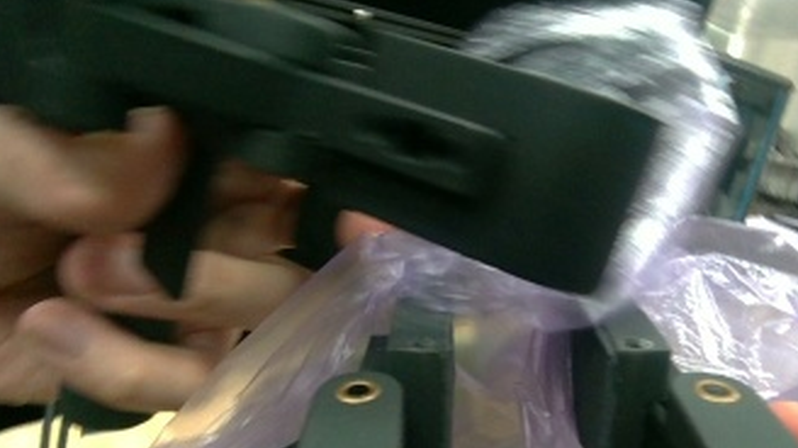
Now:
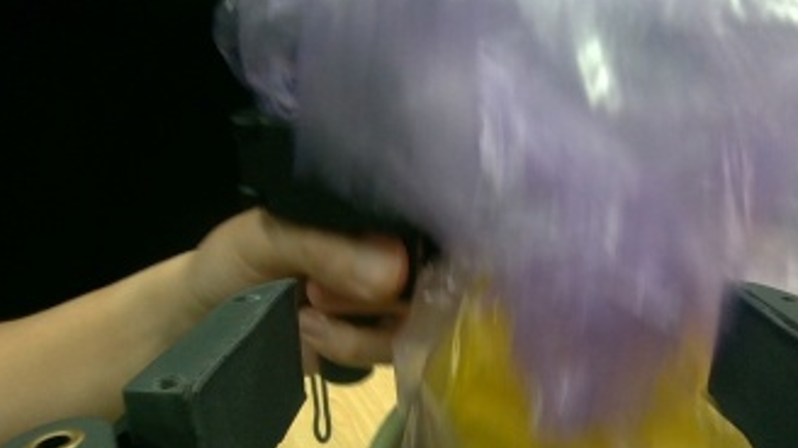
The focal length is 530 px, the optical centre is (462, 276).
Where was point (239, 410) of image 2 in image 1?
on the gripper
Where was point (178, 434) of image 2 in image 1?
on the gripper
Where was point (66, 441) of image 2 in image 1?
on the gripper
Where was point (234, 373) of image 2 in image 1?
on the gripper
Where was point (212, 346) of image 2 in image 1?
on the gripper
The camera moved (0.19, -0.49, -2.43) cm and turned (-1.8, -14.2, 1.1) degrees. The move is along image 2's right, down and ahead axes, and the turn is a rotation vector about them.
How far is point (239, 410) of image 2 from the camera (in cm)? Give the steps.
Same point in image 1: it moves with the camera, so can't triangulate
Depth: about 7.2 cm
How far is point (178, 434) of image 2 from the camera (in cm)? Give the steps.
Same point in image 1: it moves with the camera, so can't triangulate
Depth: about 6.2 cm
